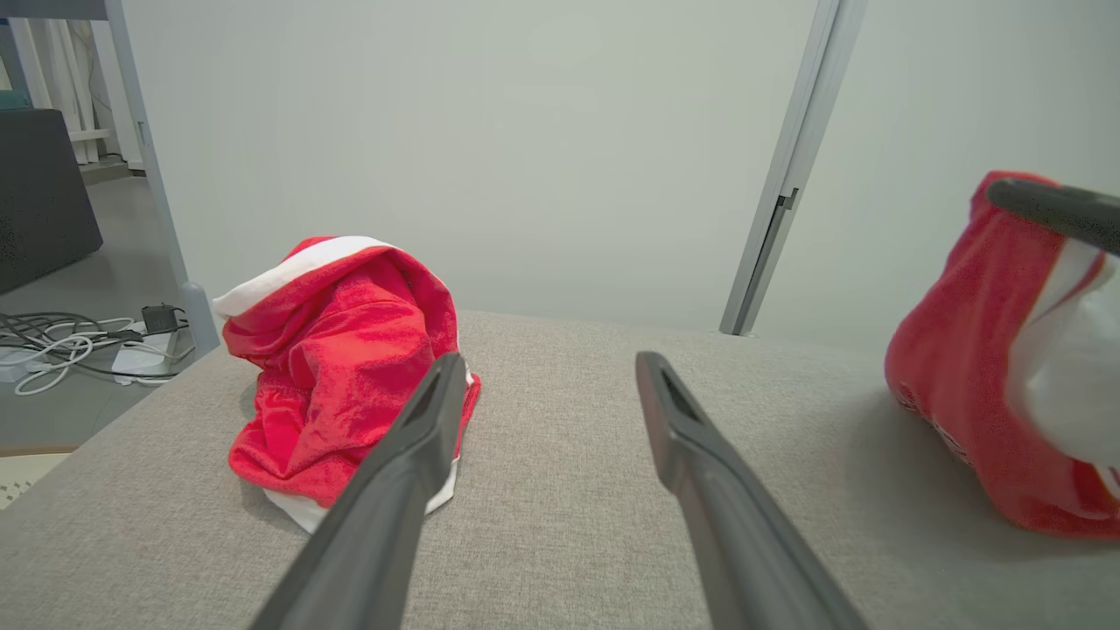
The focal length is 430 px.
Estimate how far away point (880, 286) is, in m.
0.753
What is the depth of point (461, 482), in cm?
25.0
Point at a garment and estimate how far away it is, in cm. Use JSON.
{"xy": [339, 320], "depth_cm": 23.4}
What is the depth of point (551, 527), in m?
0.229
